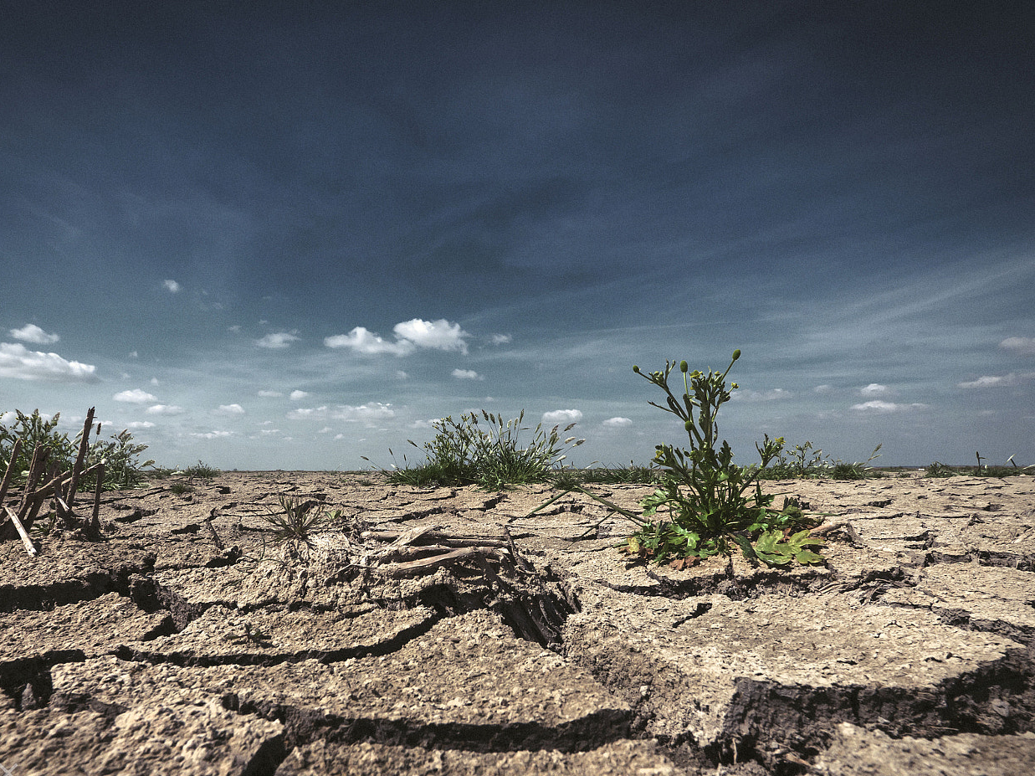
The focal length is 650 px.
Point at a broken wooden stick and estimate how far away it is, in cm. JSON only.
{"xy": [436, 562], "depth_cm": 71.2}
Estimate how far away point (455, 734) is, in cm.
50.2
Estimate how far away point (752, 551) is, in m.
0.85
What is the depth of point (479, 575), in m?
0.71
